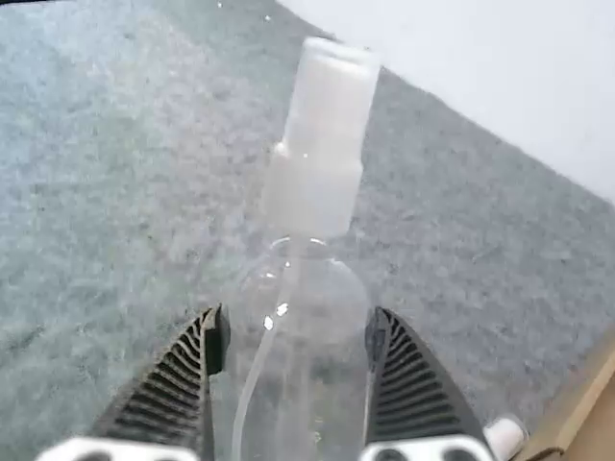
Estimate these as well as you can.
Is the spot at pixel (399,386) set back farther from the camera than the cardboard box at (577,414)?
no
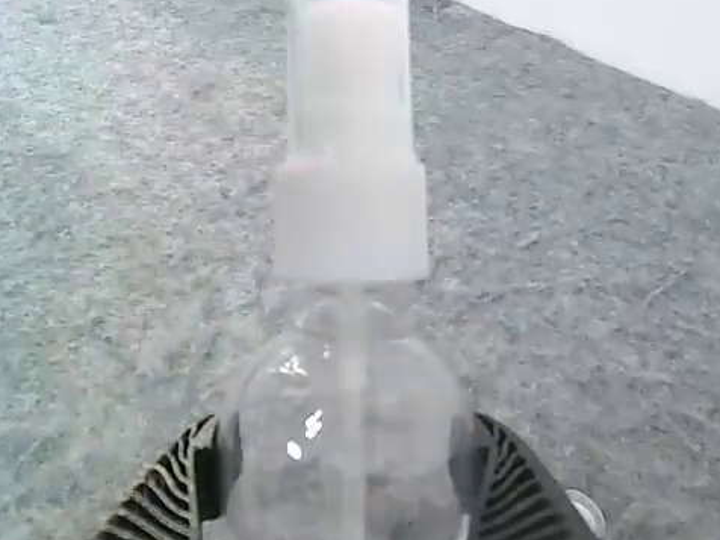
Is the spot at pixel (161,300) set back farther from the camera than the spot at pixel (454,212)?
no
